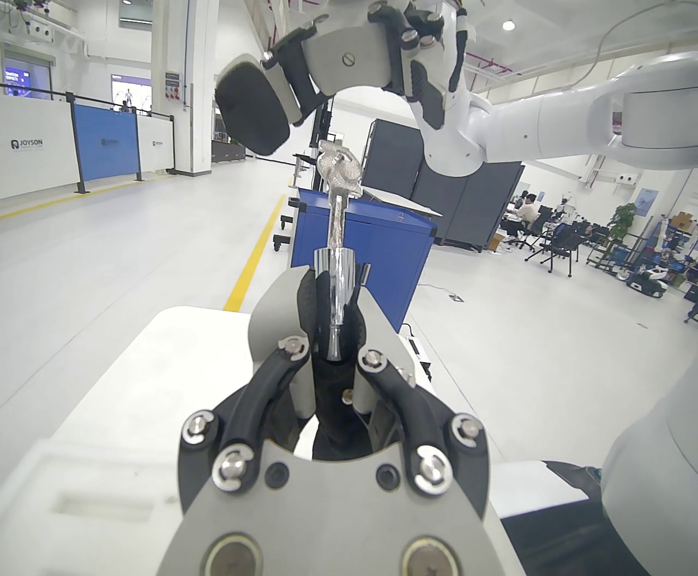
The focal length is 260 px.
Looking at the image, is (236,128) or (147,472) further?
(147,472)

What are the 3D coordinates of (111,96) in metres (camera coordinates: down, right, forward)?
(-3.868, -4.391, 4.703)

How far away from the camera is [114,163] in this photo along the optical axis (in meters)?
3.74

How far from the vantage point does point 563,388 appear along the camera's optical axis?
5.409ft

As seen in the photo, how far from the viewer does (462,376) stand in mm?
1584

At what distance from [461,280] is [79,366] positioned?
11.182ft

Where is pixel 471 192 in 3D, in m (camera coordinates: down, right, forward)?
(-1.625, 2.232, 4.150)

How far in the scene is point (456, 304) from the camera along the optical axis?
253.5 cm

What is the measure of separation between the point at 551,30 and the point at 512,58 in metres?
1.08

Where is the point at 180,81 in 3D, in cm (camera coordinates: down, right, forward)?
(-397.8, -289.7, 461.9)

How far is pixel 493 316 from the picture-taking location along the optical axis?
2444 mm

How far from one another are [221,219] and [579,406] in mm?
3896

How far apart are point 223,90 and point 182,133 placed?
6.49 meters

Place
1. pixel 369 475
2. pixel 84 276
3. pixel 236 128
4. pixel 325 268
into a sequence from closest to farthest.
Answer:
pixel 369 475 → pixel 325 268 → pixel 236 128 → pixel 84 276

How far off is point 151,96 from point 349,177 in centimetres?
678.6

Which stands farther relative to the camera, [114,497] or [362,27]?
[114,497]

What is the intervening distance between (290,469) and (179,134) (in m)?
6.71

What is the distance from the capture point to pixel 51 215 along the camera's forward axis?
7.983ft

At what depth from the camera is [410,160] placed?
153.01 inches

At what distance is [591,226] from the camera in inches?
213.06

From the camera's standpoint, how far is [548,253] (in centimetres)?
552.5

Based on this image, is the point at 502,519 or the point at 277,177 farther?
the point at 277,177

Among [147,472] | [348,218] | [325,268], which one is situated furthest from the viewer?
[348,218]
